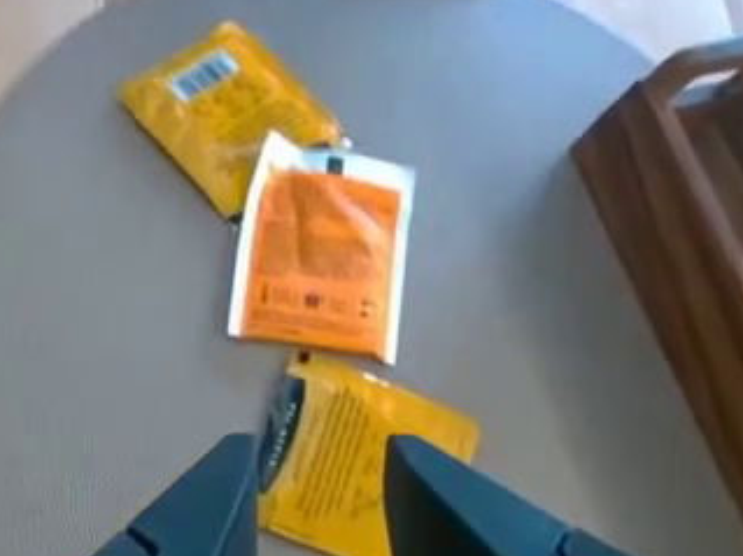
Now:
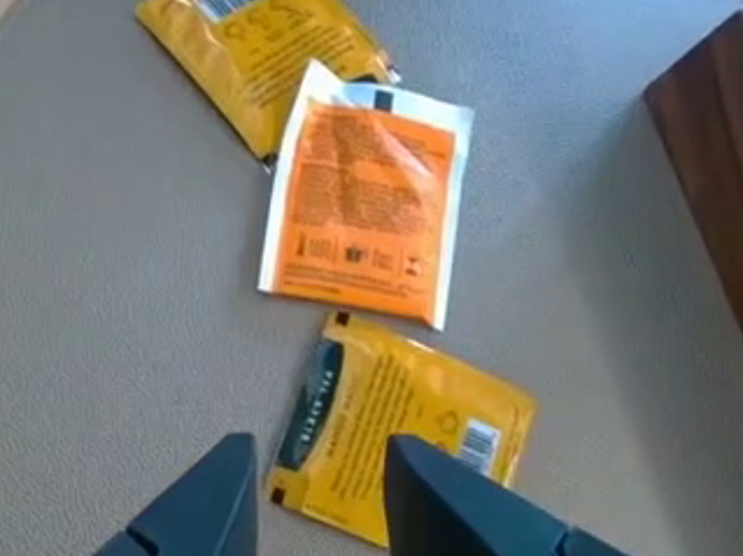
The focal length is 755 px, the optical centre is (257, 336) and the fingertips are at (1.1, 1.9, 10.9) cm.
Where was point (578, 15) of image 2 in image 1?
[507, 82]
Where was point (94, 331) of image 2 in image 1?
[83, 374]
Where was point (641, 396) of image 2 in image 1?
[575, 417]
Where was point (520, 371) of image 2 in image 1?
[463, 398]
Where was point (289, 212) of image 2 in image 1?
[254, 265]
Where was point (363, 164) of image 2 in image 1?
[319, 221]
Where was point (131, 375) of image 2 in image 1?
[118, 413]
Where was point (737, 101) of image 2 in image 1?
[645, 158]
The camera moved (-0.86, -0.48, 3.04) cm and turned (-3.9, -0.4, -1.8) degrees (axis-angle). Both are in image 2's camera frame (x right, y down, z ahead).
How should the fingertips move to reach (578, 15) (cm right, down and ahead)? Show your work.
In image 1: (507, 82)
Lens distortion: small
With the camera's turn undone = (507, 82) rotated by (3.9, 0.4, 1.8) degrees = (528, 31)
Parallax in x = 528 - 578 = -50 px
Pixels from centre = 528 - 257 = 271 px
Depth = (focal length * move right - pixels from centre * move ahead) / parallax = (755 * (-0.86) - 271 * 3.04) / (-50) = (-649.3 - 823.84) / (-50) = -1473.14 / (-50) = 29.5 cm
Right of the camera = (x - centre x) * depth / focal length = (578 - 257) * 29.5 / 755 = 12.5 cm
Down from the camera = (y - centre y) * depth / focal length = (15 - 336) * 29.5 / 755 = -12.5 cm
Offset = (right, down, depth) - fingertips = (12.5, -12.5, 29.5) - (1.1, 1.9, 10.9) = (11.4, -14.4, 18.6) cm
Would the fingertips close on that exact spot? no
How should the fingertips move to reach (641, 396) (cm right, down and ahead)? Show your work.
In image 1: (575, 417)
Lens distortion: small
With the camera's turn undone = (575, 417) rotated by (3.9, 0.4, 1.8) degrees = (578, 375)
Parallax in x = 578 - 641 = -63 px
Pixels from centre = 578 - 257 = 321 px
Depth = (focal length * move right - pixels from centre * move ahead) / parallax = (755 * (-0.86) - 321 * 3.04) / (-63) = (-649.3 - 975.84) / (-63) = -1625.14 / (-63) = 25.8 cm
Right of the camera = (x - centre x) * depth / focal length = (641 - 257) * 25.8 / 755 = 13.1 cm
Down from the camera = (y - centre y) * depth / focal length = (396 - 336) * 25.8 / 755 = 2.1 cm
Offset = (right, down, depth) - fingertips = (13.1, 2.1, 25.8) - (1.1, 1.9, 10.9) = (12.0, 0.2, 14.9) cm
Would the fingertips close on that exact spot? no
